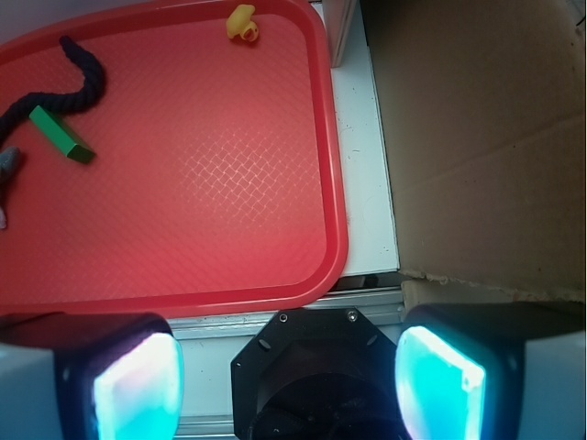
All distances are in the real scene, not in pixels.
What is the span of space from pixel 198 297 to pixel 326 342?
11.9cm

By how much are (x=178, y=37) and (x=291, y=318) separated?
0.290m

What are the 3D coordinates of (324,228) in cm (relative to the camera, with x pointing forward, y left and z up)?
(27.8, -4.2, -0.4)

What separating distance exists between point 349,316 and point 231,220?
135 mm

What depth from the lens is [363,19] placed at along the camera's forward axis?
28.8cm

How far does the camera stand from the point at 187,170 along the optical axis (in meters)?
0.282

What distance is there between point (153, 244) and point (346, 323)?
187 mm

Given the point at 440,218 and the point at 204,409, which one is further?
the point at 204,409

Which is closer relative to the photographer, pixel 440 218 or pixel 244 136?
pixel 440 218

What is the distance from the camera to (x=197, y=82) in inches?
11.27

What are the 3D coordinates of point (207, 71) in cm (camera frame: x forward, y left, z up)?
(28.6, 6.9, 14.7)

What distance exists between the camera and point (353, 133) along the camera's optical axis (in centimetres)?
28.6

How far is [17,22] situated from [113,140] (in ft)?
0.650

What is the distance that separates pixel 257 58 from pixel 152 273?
0.227 metres

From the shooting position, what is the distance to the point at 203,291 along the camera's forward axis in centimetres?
27.7

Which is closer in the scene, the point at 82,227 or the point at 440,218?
the point at 440,218

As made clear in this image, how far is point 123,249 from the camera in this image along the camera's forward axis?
0.916 ft

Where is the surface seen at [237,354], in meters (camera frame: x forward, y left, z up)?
(0.278, 0.039, -0.121)

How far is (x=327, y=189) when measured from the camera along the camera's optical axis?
273 millimetres

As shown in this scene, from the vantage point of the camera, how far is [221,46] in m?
0.287

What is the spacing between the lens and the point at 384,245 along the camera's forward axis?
11.05 inches
